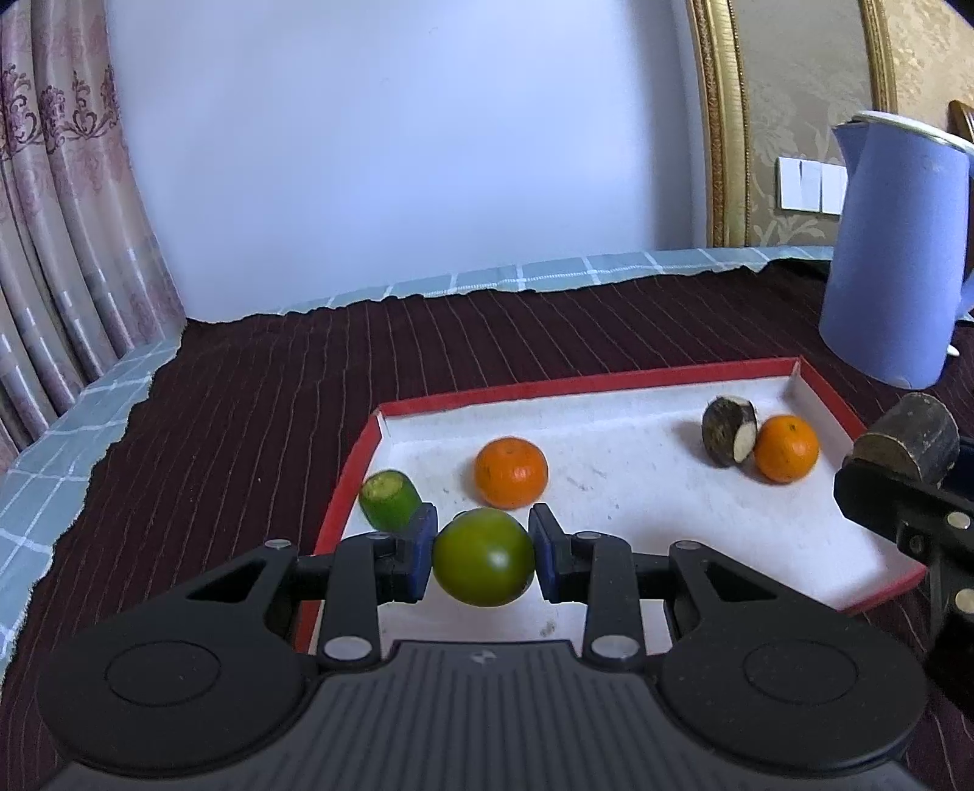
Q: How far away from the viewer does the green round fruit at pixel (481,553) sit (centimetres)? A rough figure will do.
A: 12 cm.
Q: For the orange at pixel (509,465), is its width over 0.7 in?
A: Yes.
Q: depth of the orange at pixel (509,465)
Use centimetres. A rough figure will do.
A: 25 cm.
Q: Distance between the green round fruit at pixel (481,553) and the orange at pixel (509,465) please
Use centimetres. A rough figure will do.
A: 13 cm.
